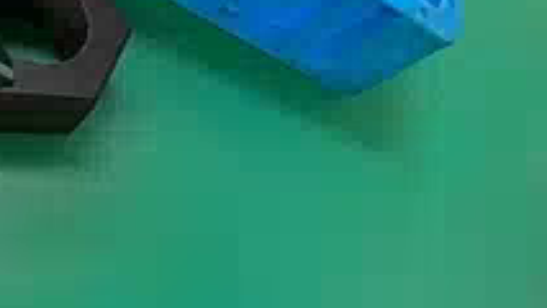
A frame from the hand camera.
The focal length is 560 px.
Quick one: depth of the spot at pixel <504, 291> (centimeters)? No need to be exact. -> About 51 cm
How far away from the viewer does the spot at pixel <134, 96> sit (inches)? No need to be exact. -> About 13 in
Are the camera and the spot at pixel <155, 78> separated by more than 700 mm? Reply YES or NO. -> NO
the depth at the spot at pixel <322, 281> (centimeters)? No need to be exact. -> About 39 cm
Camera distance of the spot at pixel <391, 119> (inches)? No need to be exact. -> About 19 in
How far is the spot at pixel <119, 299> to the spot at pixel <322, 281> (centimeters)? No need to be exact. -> About 15 cm
